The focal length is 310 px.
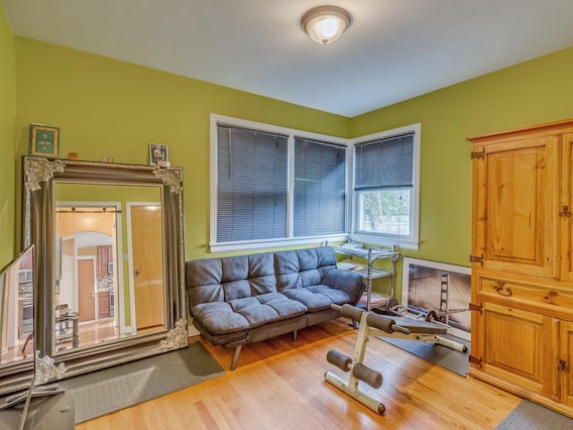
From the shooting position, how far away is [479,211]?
252cm

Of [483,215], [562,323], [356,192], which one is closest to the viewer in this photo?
[562,323]

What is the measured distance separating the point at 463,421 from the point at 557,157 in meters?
1.93

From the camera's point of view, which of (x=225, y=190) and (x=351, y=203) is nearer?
(x=225, y=190)

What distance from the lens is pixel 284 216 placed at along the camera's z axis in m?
4.02

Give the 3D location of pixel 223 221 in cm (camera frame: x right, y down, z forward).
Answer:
(-72, 7, 352)

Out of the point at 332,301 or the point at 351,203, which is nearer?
the point at 332,301

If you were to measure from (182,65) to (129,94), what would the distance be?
572 millimetres

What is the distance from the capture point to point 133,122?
2987 millimetres

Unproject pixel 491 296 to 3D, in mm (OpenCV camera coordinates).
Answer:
(1652, 653, 2454)

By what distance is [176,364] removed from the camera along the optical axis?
2741 mm

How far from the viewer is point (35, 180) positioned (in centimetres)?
247

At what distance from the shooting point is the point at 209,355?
2905mm

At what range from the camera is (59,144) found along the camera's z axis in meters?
2.66

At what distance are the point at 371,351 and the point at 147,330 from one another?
216 cm

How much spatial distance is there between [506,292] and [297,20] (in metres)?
2.61

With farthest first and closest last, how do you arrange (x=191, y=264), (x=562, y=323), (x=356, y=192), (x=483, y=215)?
(x=356, y=192) → (x=191, y=264) → (x=483, y=215) → (x=562, y=323)

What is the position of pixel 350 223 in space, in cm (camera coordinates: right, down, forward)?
(96, 13, 461)

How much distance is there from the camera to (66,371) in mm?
2518

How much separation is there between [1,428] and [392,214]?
3879mm

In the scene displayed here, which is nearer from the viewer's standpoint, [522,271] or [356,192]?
[522,271]

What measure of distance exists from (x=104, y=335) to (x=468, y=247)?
11.9ft

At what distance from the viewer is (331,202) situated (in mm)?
4494
